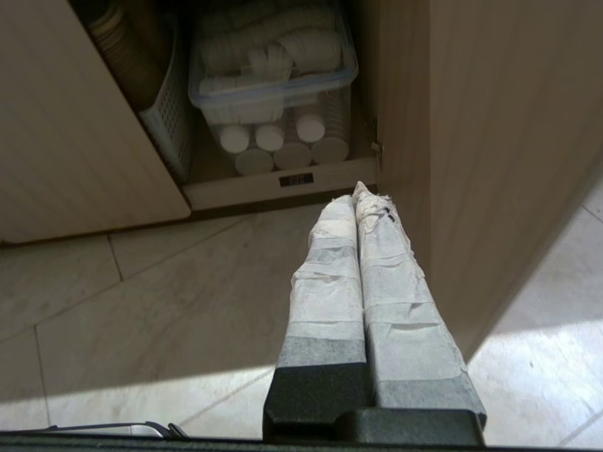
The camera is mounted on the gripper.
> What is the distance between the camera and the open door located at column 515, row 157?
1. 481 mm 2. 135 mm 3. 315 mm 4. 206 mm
3
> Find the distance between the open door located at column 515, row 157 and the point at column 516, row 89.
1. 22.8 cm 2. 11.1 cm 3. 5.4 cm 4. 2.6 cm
3
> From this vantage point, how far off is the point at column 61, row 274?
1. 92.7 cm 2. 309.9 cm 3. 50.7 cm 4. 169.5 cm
1
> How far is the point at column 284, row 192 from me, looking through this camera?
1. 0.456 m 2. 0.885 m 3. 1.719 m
2
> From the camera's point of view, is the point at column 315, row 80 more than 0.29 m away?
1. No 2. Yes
2
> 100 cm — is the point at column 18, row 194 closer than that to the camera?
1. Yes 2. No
1
